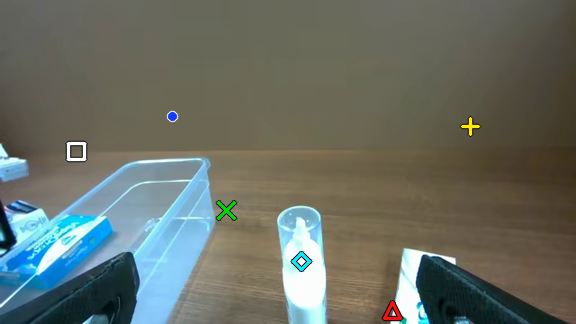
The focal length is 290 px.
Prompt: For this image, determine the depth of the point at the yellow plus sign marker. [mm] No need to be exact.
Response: 533 mm from the camera.

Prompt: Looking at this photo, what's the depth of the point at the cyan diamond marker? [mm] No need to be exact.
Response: The camera is 192 mm from the point at the cyan diamond marker.

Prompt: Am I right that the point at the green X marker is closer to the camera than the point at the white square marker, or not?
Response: yes

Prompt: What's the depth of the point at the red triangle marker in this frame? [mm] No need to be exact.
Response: Roughly 272 mm from the viewpoint.

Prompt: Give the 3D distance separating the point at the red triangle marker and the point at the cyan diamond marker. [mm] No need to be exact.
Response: That's roughly 141 mm.

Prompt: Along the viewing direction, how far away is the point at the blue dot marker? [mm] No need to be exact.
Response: The camera is 668 mm from the point at the blue dot marker.

